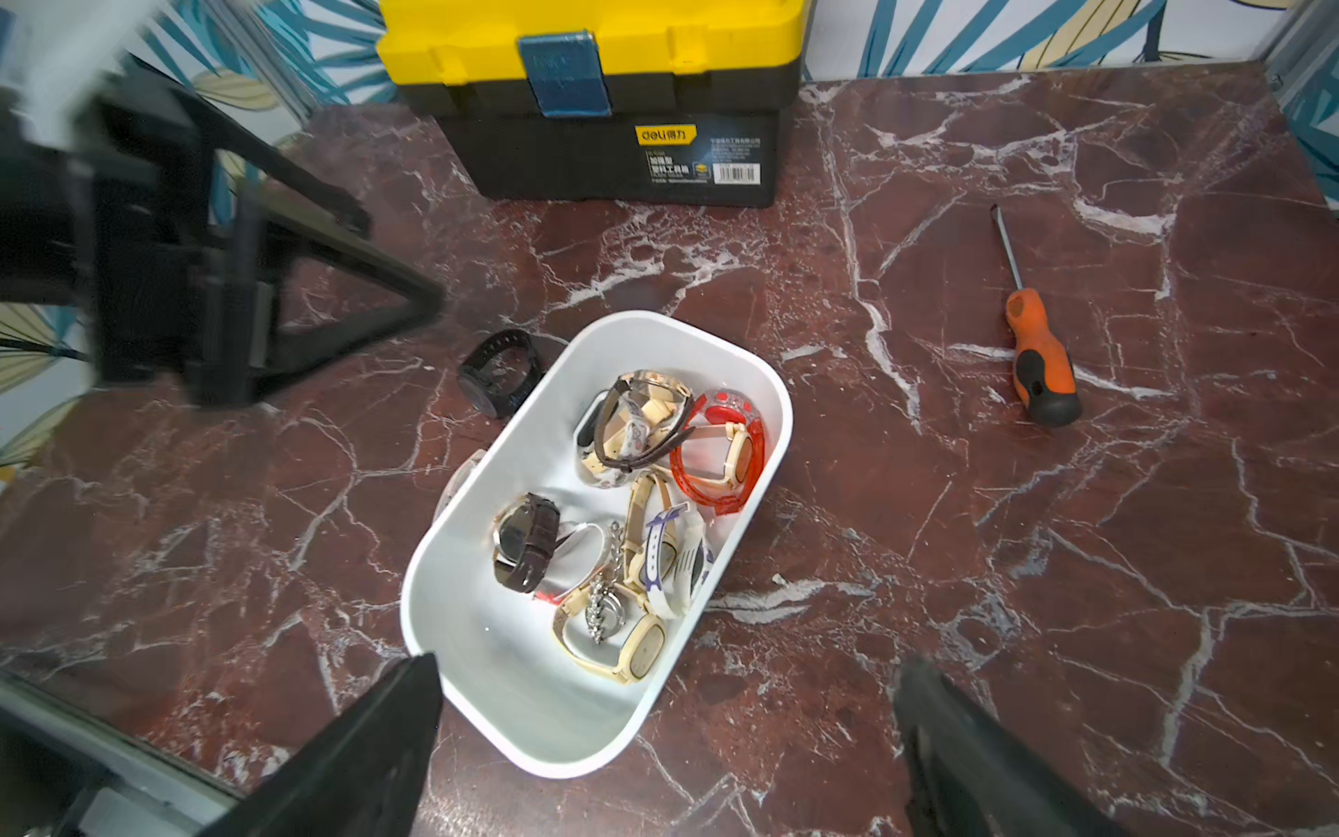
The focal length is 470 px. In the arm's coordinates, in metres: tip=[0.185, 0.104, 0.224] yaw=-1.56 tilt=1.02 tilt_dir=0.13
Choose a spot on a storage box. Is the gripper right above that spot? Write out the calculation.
Storage box: at (506, 675)
Spot straight below the gripper: (724, 707)
Error right in the image ≈ -0.133 m
Error up in the image ≈ 0.014 m
Image right, in the arm's axes = (cos(yaw), sin(yaw)) = (cos(-1.56), sin(-1.56)) = (0.011, -1.000)
Image up, in the arm's axes = (-sin(yaw), cos(yaw)) = (1.000, 0.011)
Move = error right × image right + error up × image up = -0.133 × (0.011, -1.000) + 0.014 × (1.000, 0.011) = (0.013, 0.133) m
Goal = tip + move = (0.185, 0.104) + (0.013, 0.133) = (0.198, 0.237) m
Length of the move = √(0.013² + 0.133²) = 0.134 m
Lined up (within 0.02 m)? 0.134 ≥ 0.02, so no
